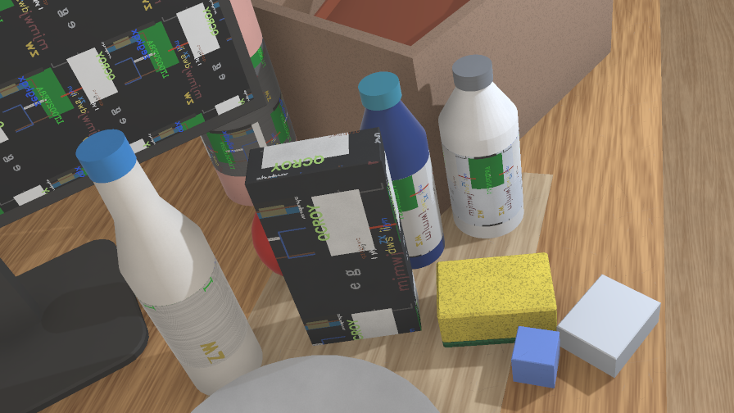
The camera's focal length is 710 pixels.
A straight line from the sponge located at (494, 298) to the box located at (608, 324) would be 3 in long.
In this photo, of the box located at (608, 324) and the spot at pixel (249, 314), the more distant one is the spot at pixel (249, 314).
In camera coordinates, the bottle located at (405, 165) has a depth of 21 in.
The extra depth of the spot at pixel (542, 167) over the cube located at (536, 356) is 7 in.
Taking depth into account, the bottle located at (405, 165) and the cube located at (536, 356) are 7 in apart.
